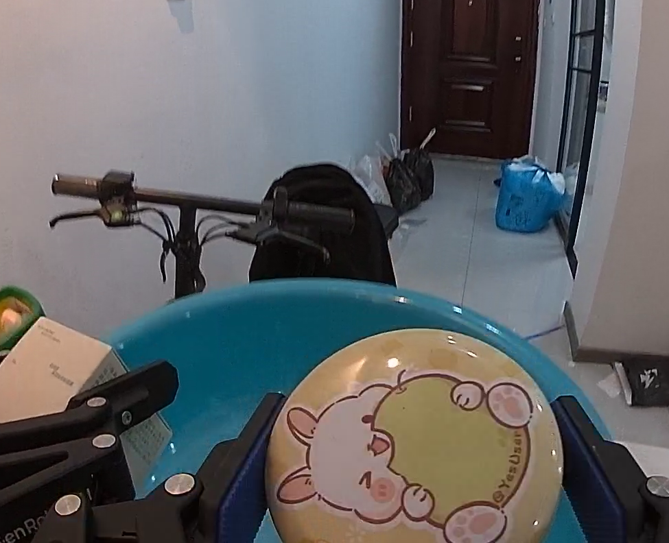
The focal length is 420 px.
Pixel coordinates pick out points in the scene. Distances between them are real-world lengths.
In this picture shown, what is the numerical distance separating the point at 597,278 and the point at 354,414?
4.452 feet

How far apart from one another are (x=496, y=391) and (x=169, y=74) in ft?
3.929

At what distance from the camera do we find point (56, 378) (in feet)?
0.429

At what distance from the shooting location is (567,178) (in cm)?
216.5

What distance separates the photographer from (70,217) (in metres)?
0.523

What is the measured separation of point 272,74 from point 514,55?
8.254 ft

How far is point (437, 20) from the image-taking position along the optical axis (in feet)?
10.127

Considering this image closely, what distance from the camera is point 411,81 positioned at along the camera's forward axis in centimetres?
343.2

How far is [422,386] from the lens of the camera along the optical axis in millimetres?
89

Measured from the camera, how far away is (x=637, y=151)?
0.924 meters

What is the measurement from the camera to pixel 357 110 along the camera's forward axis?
2492 millimetres

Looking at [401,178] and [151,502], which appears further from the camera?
[401,178]

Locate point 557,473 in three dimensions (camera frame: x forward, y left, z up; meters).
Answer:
(0.071, -0.045, -0.042)

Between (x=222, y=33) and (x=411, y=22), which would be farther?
(x=411, y=22)

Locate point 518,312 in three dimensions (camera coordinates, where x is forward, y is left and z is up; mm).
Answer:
(1601, -745, -165)

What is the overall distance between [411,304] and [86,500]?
259mm

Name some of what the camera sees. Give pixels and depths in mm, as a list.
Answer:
- hallway door (470,43): 3095 mm

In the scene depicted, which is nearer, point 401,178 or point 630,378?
point 630,378
